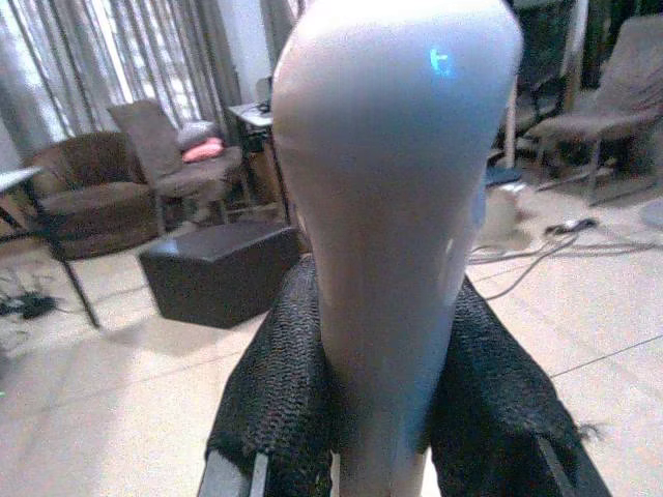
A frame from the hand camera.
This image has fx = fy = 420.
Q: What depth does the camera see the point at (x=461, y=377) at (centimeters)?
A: 6.0 centimeters
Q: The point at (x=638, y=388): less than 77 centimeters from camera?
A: no
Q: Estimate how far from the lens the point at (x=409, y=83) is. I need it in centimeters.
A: 6.1 centimeters
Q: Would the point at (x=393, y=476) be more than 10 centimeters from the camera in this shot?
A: no
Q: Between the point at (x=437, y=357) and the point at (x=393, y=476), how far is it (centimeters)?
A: 3.0 centimeters
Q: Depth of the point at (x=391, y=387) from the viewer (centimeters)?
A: 6.0 centimeters
